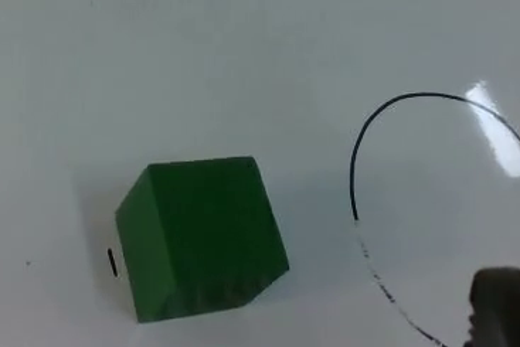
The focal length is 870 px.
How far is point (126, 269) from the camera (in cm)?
37.3
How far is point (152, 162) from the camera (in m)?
0.410
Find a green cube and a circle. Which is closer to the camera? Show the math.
Green cube: pixel (203, 237), depth ≈ 33.1 cm
Circle: pixel (408, 204), depth ≈ 44.7 cm
Comparison: 33.1 < 44.7
Closer to the camera: green cube
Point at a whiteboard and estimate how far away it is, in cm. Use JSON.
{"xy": [10, 20], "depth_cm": 42.7}
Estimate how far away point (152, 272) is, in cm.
34.2
